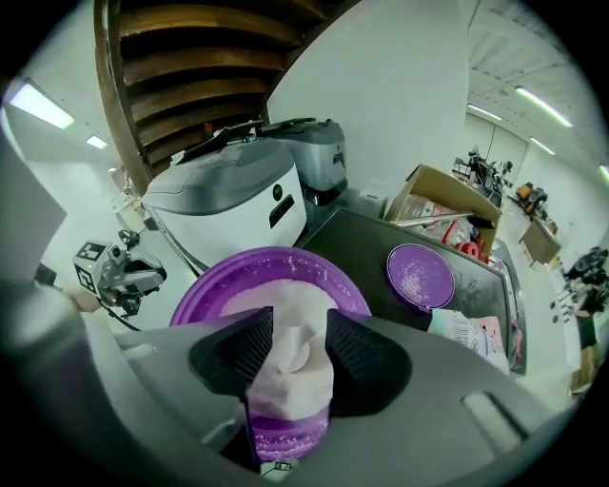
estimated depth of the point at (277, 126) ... 27.9 inches
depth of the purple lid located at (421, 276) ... 9.8 inches
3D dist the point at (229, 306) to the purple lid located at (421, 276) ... 13.7 inches
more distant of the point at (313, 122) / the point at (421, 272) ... The point at (313, 122)
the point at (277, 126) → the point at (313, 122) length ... 10.2 inches
